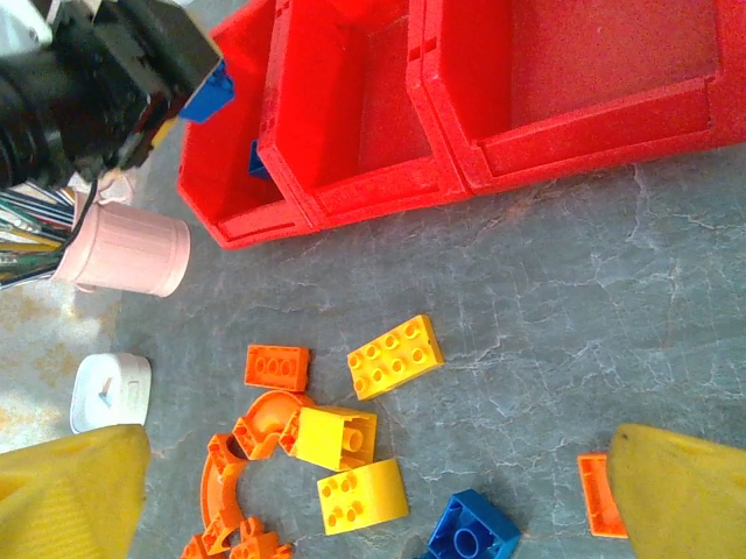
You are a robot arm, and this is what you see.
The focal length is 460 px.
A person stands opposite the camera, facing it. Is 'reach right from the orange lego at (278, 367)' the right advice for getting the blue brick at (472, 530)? no
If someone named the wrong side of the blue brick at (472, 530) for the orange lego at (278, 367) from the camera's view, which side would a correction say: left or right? left
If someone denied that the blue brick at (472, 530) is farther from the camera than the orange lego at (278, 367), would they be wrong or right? right
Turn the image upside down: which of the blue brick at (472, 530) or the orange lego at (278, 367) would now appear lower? the orange lego
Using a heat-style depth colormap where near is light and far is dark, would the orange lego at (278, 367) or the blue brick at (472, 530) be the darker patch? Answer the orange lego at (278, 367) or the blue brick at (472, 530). the orange lego
